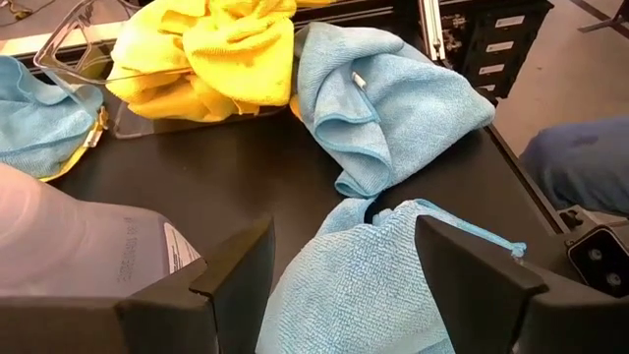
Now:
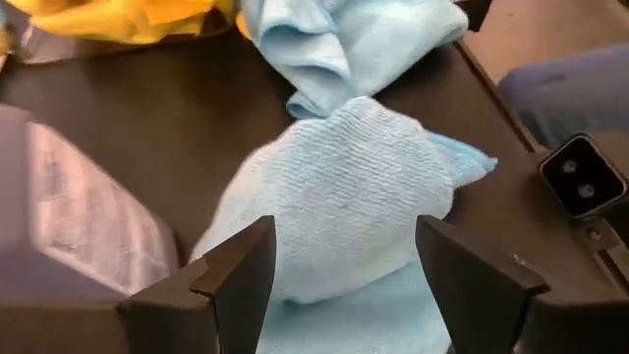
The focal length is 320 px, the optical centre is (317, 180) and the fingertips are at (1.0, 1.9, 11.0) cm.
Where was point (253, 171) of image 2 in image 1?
[317, 259]
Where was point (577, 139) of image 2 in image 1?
[600, 231]
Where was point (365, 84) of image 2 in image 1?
[403, 166]
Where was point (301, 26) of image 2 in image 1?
[348, 117]
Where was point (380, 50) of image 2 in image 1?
[417, 137]
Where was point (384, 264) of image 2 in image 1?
[423, 341]
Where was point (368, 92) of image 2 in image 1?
[405, 174]
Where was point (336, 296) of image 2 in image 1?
out of view
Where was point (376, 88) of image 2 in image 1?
[413, 169]
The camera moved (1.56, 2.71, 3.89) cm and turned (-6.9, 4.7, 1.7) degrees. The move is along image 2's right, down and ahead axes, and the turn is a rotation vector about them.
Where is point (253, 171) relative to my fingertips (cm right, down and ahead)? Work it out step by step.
In image 1: (317, 259)
Lens distortion: small
Corrected for the turn = (317, 259) rotated by (6.9, -4.7, -1.7) degrees = (293, 220)
Shift in y = 220 − 171 = 49 px
Pixels from centre = 220 − 180 = 40 px
Depth = (focal length × move down − pixels from centre × move ahead) / shift = (320 × 2.71 − 40 × 3.89) / 49 = (867.2 − 155.6) / 49 = 711.6 / 49 = 14.5 cm
Right of the camera = (x − centre x) × depth / focal length = (253 − 317) × 14.5 / 320 = -2.9 cm
Down from the camera = (y − centre y) × depth / focal length = (171 − 180) × 14.5 / 320 = -0.4 cm
Offset = (right, down, depth) − fingertips = (-2.9, -0.4, 14.5) − (1.0, 1.9, 11.0) = (-3.9, -2.3, 3.5) cm
Would closing now pinch that exact spot? no
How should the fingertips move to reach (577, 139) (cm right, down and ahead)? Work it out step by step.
In image 1: (600, 231)
Lens distortion: small
Corrected for the turn = (600, 231) rotated by (6.9, -4.7, -1.7) degrees = (555, 183)
Shift in y = 183 − 139 = 44 px
Pixels from centre = 183 − 180 = 3 px
Depth = (focal length × move down − pixels from centre × move ahead) / shift = (320 × 2.71 − 3 × 3.89) / 44 = (867.2 − 11.67) / 44 = 855.53 / 44 = 19.4 cm
Right of the camera ≈ 16.0 cm
Down from the camera ≈ -2.6 cm
Offset = (right, down, depth) − fingertips = (16.0, -2.6, 19.4) − (1.0, 1.9, 11.0) = (15.0, -4.5, 8.4) cm
Would closing now pinch that exact spot? no
